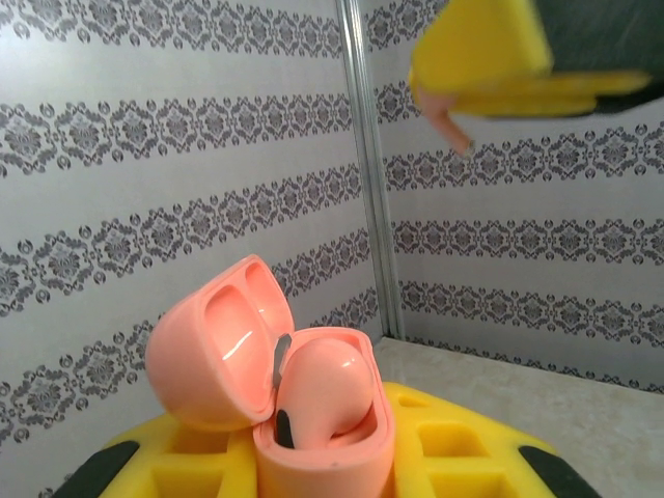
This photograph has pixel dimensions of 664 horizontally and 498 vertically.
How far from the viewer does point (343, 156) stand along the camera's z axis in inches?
31.66

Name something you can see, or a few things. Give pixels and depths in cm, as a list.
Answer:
- case (330,462): 5.2 cm

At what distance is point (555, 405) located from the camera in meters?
0.586

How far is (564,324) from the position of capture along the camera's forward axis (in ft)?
2.281

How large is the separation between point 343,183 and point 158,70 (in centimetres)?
39.4

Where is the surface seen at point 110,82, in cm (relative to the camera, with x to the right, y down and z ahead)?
(-25.4, -20.1, 47.9)

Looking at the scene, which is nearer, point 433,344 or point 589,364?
point 589,364

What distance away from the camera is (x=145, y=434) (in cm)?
6.6

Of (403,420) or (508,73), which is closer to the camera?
(403,420)

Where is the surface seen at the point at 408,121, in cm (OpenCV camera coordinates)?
(15.8, -24.7, 77.2)

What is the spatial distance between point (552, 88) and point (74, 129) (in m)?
0.491

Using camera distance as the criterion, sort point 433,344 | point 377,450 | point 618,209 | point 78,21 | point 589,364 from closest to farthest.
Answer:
1. point 377,450
2. point 78,21
3. point 618,209
4. point 589,364
5. point 433,344

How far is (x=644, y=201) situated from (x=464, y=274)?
0.308 metres

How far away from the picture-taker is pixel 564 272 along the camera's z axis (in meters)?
0.672

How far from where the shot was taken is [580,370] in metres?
0.698

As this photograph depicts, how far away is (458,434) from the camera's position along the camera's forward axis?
0.220ft

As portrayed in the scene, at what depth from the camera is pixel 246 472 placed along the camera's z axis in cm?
5.5

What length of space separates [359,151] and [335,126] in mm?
80
